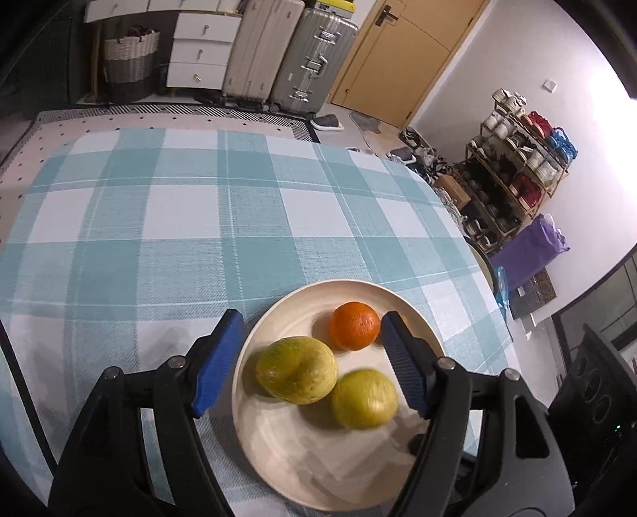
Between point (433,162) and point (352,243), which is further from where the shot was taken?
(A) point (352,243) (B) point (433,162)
B
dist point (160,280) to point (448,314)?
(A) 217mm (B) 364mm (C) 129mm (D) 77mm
B
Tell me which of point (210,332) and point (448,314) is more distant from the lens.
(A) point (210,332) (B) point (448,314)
B
